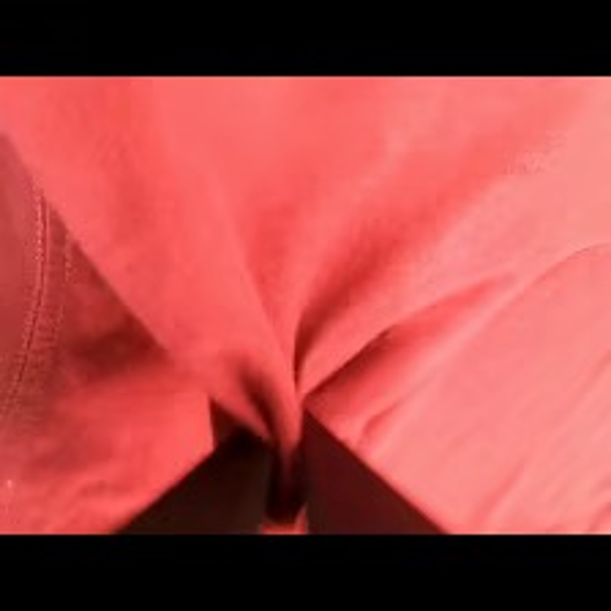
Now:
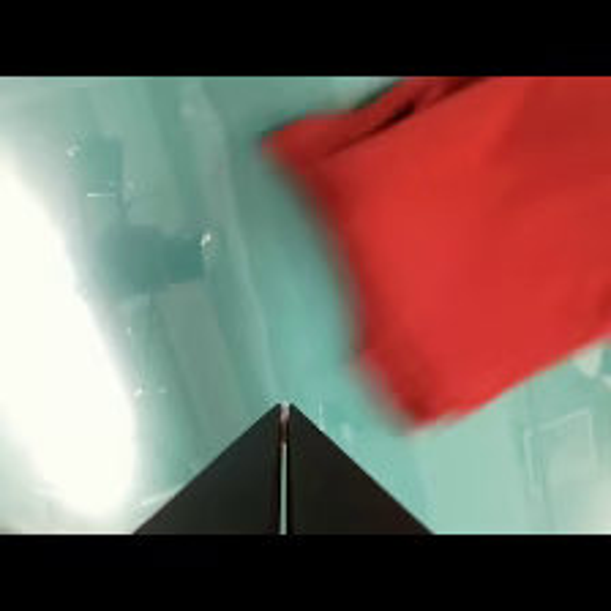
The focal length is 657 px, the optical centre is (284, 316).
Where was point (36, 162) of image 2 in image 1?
out of view
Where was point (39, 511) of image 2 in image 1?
out of view
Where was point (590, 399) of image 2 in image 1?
out of view
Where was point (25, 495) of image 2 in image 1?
out of view
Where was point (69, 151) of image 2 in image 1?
out of view
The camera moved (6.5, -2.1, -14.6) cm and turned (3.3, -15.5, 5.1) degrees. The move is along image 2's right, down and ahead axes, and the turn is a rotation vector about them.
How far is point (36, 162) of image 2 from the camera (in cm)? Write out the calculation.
Match in image 1: out of view, so can't triangulate
Depth ≈ 31.4 cm
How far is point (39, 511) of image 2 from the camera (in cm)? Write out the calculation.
Match in image 1: out of view, so can't triangulate
Depth ≈ 35.6 cm
